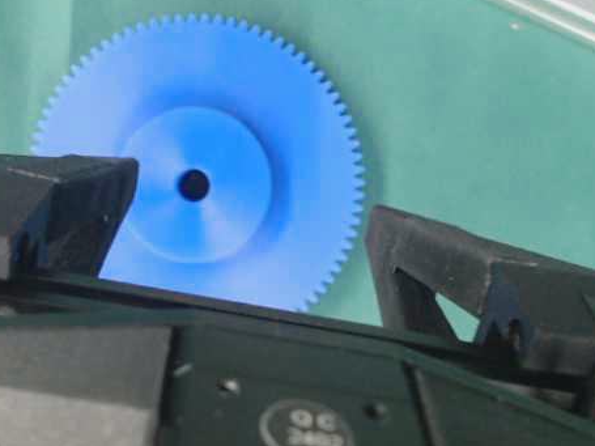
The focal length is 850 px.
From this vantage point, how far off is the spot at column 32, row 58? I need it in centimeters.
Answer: about 29.2 centimeters
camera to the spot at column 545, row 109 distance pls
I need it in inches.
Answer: about 11.1 inches
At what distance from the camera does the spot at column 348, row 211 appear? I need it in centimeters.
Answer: about 28.5 centimeters
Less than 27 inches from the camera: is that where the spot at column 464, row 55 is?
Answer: yes
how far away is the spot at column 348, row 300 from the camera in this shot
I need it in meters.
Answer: about 0.295 meters
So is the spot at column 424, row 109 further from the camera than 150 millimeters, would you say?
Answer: yes
